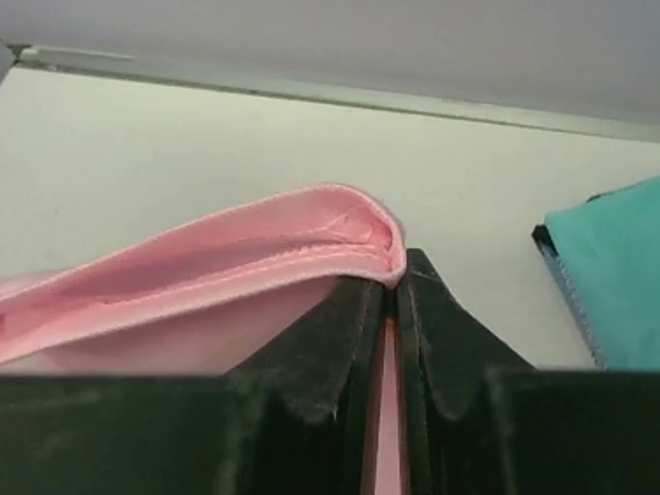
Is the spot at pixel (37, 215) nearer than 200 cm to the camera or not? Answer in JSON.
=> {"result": true}
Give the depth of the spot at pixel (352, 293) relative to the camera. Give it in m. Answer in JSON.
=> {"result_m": 0.113}
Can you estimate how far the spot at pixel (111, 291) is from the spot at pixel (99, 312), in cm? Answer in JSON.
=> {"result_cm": 1.1}
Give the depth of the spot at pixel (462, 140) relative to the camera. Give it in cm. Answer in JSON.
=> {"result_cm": 73.3}
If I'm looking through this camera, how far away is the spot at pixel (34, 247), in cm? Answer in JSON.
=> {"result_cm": 84.0}
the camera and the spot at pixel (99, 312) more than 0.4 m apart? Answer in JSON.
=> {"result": false}
